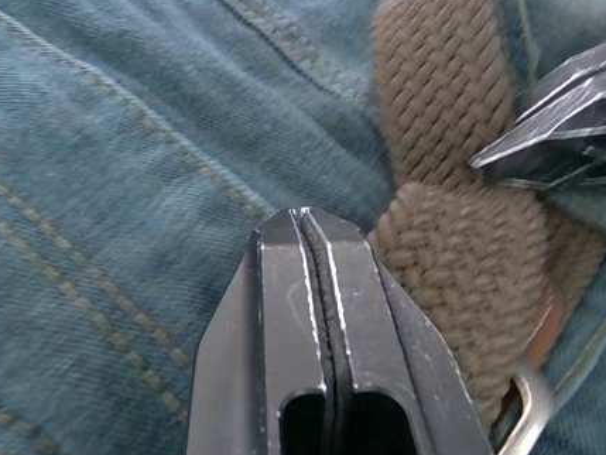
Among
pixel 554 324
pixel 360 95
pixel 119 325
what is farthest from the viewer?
pixel 360 95

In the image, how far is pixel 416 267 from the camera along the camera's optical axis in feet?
0.33

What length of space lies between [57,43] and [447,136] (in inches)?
3.64

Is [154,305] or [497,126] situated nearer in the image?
[154,305]

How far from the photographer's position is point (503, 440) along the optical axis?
0.09 m

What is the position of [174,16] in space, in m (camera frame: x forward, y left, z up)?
(0.145, 0.035, 0.057)

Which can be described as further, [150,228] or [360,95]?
[360,95]

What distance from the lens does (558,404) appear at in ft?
0.34

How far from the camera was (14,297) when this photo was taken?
0.292ft

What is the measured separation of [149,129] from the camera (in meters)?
0.12

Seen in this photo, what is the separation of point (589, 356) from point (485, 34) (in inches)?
2.75

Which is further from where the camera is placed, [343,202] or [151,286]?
[343,202]

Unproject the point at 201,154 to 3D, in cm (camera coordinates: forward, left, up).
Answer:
(11.6, 2.2, 1.5)

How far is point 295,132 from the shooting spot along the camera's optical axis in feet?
0.43

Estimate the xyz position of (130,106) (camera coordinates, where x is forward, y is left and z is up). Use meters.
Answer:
(0.117, 0.037, 0.026)

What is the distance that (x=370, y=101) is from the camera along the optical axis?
0.14m

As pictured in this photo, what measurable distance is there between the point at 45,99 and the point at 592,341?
0.12 m

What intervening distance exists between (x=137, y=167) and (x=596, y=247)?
0.332ft

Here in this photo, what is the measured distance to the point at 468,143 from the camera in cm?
12.7

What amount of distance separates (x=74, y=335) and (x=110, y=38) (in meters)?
0.08

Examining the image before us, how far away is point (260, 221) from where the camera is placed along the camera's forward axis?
110 mm

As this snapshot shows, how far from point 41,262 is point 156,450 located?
0.122 feet

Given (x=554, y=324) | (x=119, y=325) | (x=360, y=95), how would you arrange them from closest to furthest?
1. (x=119, y=325)
2. (x=554, y=324)
3. (x=360, y=95)
